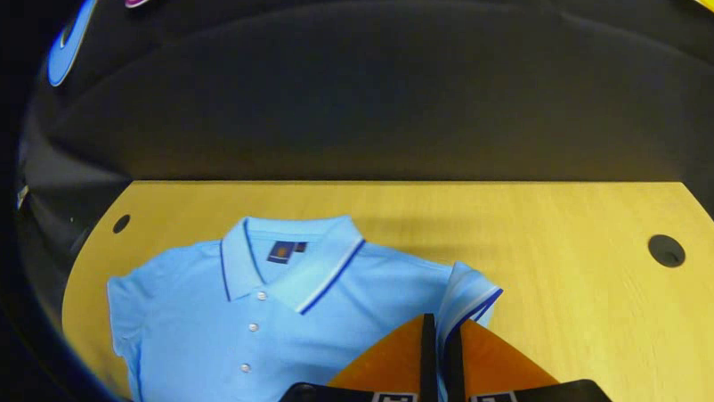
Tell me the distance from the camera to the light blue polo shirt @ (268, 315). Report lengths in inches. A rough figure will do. Roughly 9 in
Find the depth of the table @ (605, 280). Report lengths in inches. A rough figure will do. Roughly 7 in
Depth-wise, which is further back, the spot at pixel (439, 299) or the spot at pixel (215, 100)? The spot at pixel (215, 100)
